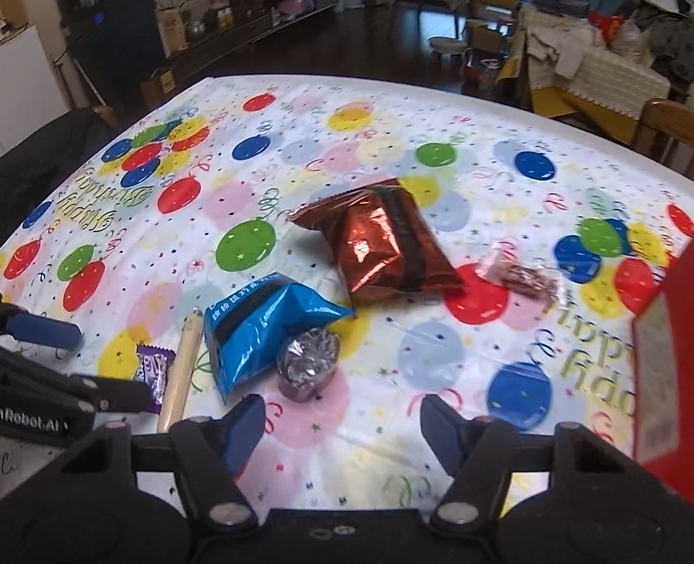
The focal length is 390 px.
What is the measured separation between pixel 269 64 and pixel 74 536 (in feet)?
9.63

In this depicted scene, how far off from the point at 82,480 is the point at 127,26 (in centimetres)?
242.9

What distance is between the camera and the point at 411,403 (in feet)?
0.66

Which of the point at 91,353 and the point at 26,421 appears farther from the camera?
the point at 91,353

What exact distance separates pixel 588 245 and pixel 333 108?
30.5cm

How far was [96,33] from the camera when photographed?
1415mm

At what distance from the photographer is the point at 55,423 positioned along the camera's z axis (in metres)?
0.12

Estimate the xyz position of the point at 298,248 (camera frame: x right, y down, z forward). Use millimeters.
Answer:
(-35, -24, 276)

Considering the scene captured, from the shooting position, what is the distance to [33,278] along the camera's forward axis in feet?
0.92

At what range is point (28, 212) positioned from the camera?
0.45 m

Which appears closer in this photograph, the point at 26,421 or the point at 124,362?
the point at 26,421

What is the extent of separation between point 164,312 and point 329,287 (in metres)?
0.12

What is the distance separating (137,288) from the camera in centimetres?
26.2

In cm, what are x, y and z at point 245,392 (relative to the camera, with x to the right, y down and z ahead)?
(-5.8, 6.2, 20.9)

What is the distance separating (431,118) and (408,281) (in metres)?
0.26

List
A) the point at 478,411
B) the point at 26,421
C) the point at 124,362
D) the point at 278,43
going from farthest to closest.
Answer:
the point at 278,43 → the point at 124,362 → the point at 478,411 → the point at 26,421

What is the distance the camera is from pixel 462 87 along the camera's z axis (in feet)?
6.92

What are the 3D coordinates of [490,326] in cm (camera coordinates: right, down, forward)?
(8.9, 2.6, 22.8)

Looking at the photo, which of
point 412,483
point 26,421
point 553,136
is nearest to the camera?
point 26,421

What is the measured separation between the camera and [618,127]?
4.626 feet

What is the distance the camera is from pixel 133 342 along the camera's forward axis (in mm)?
232

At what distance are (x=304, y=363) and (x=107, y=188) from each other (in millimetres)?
326

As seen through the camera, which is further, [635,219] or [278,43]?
[278,43]
